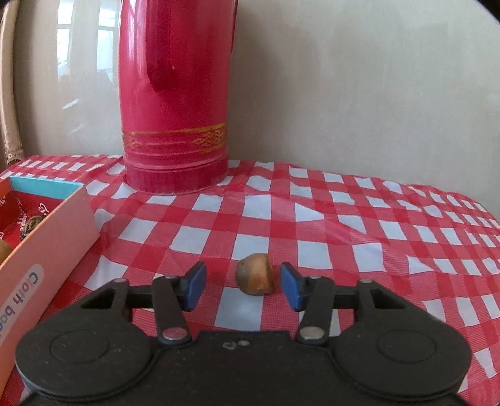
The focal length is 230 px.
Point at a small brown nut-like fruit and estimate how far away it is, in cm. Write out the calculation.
Position in the image: (254, 272)
Edge pixels: (251, 254), (256, 294)
Size in the image = sqrt((256 - 251)**2 + (294 - 254)**2) = 40 px
Actual size ~ 2.8 cm
Distance from the camera = focal length * actual size / size in the image = 230 * 2.8 / 40 = 16.1 cm
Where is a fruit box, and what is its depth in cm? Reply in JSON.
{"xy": [59, 241], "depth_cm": 13.8}
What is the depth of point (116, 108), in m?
0.37
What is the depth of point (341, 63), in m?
0.29
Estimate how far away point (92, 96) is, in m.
0.36
